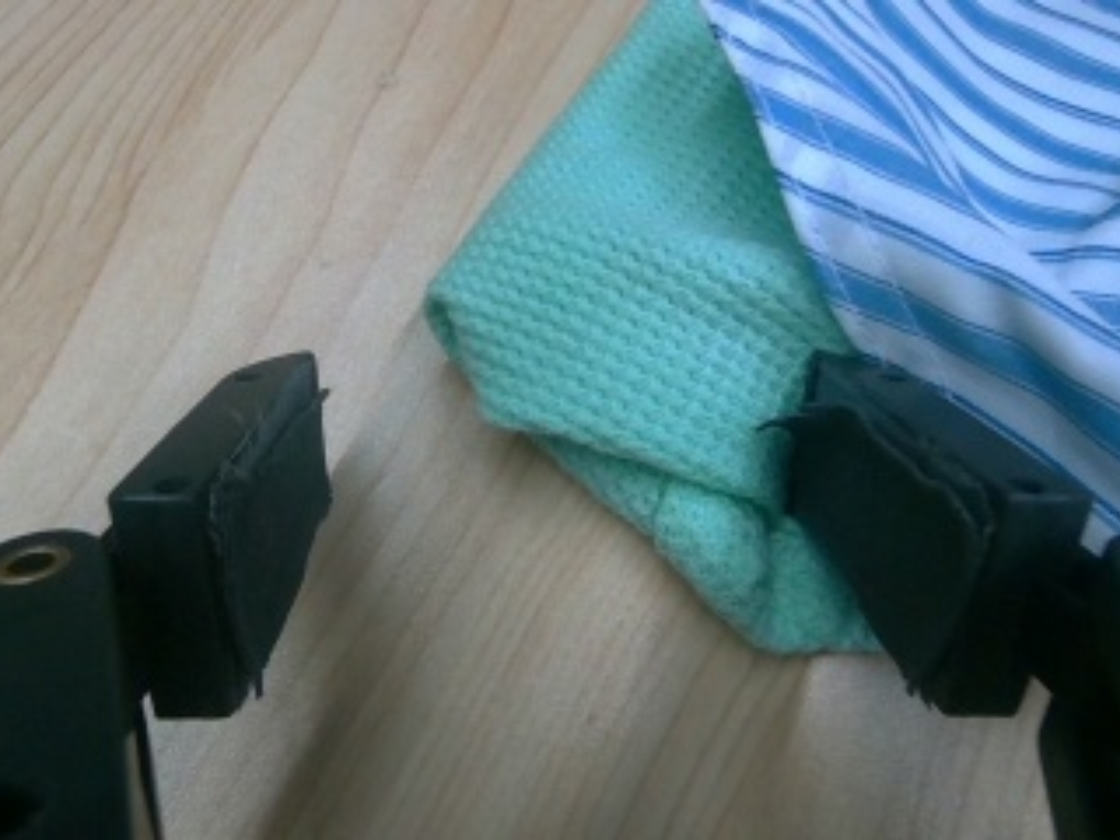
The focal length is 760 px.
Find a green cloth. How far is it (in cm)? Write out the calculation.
Location: (628, 313)
Opposite edges: (554, 129), (767, 647)
Span in pixels = √((767 − 554)² + (647 − 129)²) = 560 px
Actual span ≈ 8.3 cm
Distance from the camera = focal length × actual span / span in pixels = 760 × 8.3 / 560 = 11.3 cm
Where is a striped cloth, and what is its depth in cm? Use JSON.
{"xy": [1009, 138], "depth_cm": 11.4}
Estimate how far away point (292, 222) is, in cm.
12.4
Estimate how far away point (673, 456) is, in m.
0.100
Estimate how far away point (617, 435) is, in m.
0.101
